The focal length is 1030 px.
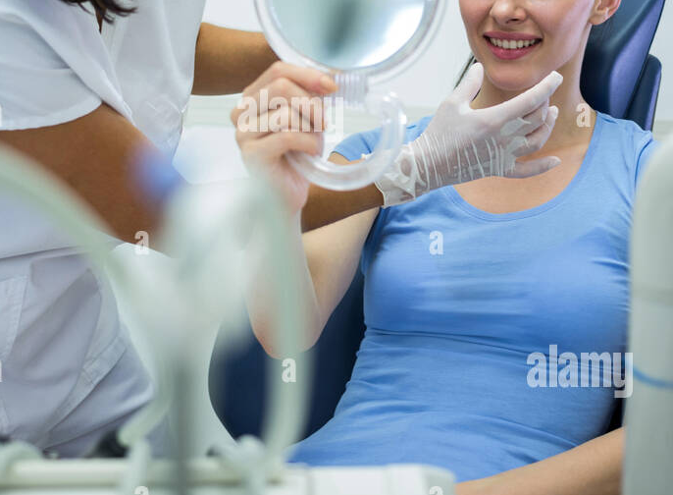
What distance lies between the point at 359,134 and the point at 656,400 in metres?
0.94

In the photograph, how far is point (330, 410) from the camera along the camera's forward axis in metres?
1.45

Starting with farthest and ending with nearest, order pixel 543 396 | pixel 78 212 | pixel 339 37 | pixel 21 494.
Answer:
pixel 543 396 > pixel 339 37 > pixel 21 494 > pixel 78 212

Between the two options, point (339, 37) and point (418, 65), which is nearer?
point (339, 37)

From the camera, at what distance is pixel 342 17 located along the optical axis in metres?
1.02

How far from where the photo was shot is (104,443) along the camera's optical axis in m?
1.11

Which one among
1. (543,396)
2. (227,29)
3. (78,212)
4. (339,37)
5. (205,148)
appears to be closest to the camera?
(78,212)

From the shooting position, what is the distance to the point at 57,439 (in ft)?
4.02

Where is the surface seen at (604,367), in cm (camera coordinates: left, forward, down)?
(-32, 125, 14)

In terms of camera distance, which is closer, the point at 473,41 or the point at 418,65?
the point at 473,41

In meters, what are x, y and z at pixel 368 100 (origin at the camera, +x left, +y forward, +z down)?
(-0.03, 0.91, -0.13)

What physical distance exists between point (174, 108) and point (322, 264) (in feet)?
0.94

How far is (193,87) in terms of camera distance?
153cm

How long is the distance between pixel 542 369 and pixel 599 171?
302 mm

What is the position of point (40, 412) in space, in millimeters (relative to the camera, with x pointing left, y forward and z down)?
(337, 1175, 187)

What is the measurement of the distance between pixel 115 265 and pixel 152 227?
2.07ft

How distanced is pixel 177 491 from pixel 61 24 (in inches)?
28.9

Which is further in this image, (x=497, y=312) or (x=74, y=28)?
(x=497, y=312)

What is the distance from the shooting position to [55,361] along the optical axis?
46.5 inches

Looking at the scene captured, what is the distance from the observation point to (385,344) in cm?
135

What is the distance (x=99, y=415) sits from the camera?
4.10 ft

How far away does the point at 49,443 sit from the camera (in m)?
1.21

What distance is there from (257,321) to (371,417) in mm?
181
